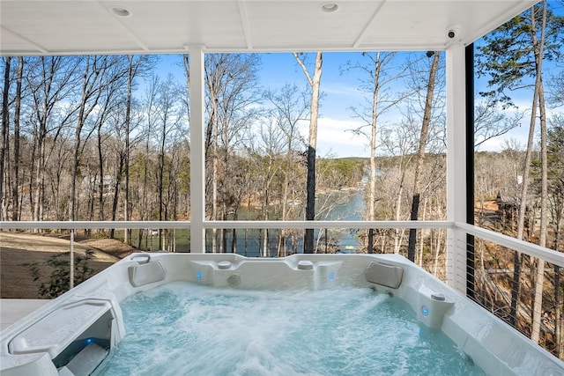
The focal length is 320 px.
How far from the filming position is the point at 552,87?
9.04ft

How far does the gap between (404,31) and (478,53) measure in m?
1.68

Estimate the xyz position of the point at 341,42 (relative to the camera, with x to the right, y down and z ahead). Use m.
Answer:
(0.48, -1.17, 2.61)

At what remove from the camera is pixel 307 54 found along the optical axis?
4.45 metres

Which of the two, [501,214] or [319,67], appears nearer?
[501,214]

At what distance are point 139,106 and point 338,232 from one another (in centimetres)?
329

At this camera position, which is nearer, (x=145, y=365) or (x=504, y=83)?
(x=145, y=365)

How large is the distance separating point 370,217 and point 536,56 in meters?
2.55

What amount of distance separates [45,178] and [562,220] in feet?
18.9

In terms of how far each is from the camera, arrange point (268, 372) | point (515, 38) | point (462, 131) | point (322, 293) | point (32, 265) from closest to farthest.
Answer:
1. point (268, 372)
2. point (322, 293)
3. point (462, 131)
4. point (515, 38)
5. point (32, 265)

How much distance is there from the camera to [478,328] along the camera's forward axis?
137 cm

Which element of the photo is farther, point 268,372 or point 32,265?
point 32,265

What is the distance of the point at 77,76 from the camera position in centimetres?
420

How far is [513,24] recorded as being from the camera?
10.3ft

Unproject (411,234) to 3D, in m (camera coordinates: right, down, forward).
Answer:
(1.85, 0.66, 4.60)

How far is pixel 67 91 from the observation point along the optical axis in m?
4.16

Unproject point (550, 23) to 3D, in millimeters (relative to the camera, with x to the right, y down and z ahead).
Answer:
(2325, -1428, 2803)

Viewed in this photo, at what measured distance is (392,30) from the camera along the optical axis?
2385mm

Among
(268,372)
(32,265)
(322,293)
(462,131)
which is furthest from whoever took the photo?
(32,265)

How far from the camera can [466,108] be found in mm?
2535

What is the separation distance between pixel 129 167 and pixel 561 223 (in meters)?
4.80

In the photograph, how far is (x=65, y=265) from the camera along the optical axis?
4.28 m

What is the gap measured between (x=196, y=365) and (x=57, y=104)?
419 centimetres
